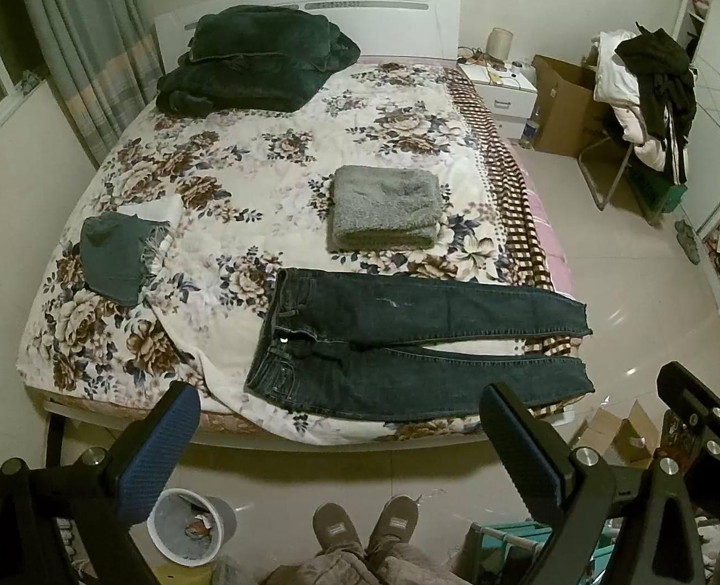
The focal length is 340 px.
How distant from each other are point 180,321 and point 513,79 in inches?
88.12

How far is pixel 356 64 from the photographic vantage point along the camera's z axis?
1620 millimetres

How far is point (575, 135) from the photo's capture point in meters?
1.872

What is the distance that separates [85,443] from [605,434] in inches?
84.17

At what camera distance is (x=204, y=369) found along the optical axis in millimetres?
760

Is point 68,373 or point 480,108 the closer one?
point 68,373

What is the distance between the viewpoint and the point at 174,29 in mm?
1410

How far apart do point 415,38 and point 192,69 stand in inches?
51.85

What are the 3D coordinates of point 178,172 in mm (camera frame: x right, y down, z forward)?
(-684, -452, 1096)

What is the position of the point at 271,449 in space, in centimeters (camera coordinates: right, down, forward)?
(-22.8, 41.5, 80.8)

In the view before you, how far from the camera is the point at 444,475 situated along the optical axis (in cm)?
109.3

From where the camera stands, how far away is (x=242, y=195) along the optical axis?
1.037m

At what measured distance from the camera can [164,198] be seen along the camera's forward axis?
0.951m

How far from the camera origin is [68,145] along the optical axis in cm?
108.5

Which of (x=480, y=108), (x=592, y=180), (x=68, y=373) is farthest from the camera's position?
(x=592, y=180)

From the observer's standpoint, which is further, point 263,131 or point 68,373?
point 263,131

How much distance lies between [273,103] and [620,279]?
81.36 inches

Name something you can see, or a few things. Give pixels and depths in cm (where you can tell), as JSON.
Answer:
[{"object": "small dark green garment", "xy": [117, 255], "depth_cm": 79.9}, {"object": "folded grey towel", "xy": [386, 208], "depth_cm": 91.7}, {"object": "floral bed", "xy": [236, 169], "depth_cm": 110.5}, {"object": "bin", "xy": [189, 524]}]
